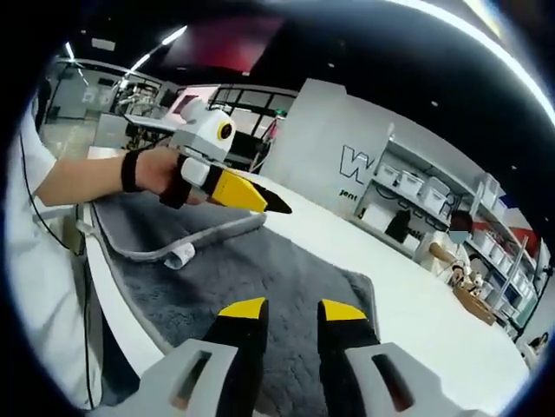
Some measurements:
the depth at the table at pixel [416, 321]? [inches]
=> 10.7 inches
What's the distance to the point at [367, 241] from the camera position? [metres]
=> 0.825 metres
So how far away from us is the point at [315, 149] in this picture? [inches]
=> 111.9 inches
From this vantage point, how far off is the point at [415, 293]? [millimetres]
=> 433 millimetres
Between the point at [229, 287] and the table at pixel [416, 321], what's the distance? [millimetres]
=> 380 millimetres
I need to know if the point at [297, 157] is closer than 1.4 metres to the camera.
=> No
